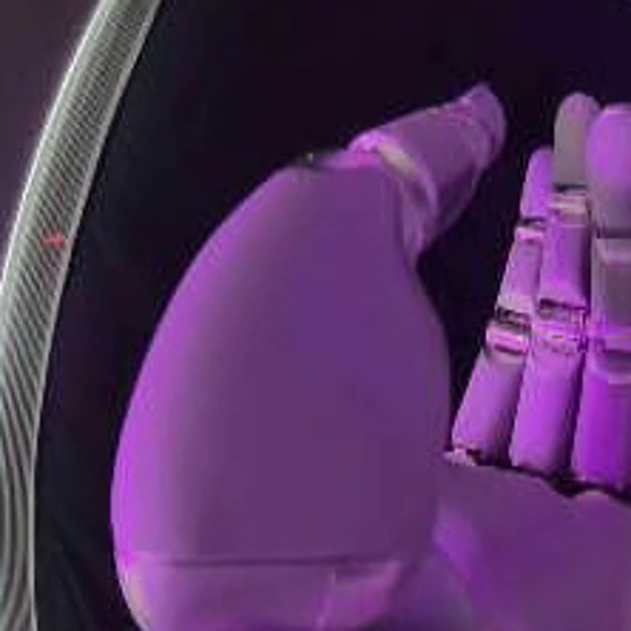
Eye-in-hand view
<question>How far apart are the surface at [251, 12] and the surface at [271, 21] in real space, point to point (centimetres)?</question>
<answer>About 11.2 centimetres.</answer>
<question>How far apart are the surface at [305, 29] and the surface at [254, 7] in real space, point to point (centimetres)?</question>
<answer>About 26.1 centimetres.</answer>
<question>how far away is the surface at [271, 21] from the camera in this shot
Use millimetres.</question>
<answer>That's 967 millimetres.</answer>
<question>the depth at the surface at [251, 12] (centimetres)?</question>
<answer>The depth is 102.5 centimetres.</answer>
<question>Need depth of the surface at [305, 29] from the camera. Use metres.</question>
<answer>The depth is 0.891 metres.</answer>
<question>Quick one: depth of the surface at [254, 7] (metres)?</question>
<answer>That's 1.024 metres.</answer>
